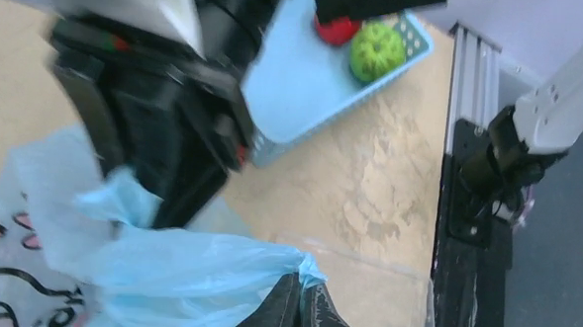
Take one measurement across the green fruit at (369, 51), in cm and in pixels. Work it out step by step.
Physical size ~ 7.4 cm
Endpoints: (350, 63), (400, 34)
Size in the image = sqrt((400 - 350)**2 + (63 - 34)**2) = 58 px
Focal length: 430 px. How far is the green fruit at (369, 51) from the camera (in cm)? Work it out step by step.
Distance = focal length * physical size / size in the image = 430 * 7.4 / 58 = 54.9 cm
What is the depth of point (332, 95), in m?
0.56
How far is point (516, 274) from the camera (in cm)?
58.9
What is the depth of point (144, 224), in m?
0.21
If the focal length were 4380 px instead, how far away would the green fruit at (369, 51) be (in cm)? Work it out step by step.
Distance = focal length * physical size / size in the image = 4380 * 7.4 / 58 = 558.8 cm
